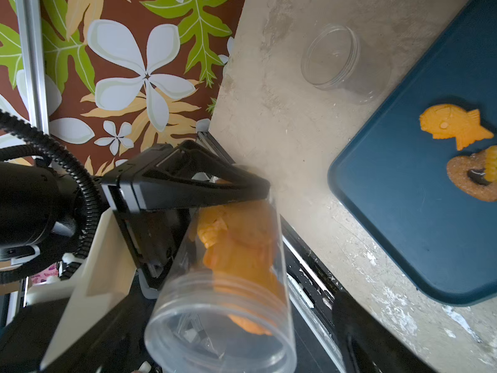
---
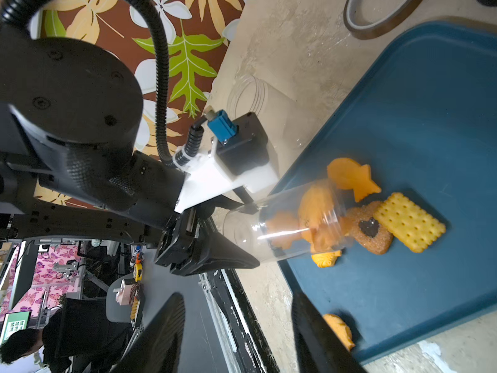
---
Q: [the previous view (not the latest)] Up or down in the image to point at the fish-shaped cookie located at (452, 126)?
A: Up
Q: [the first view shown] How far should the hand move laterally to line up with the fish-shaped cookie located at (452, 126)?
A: Right 23.9 centimeters
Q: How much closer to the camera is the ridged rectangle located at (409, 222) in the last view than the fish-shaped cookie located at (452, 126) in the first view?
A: 3.7 centimeters
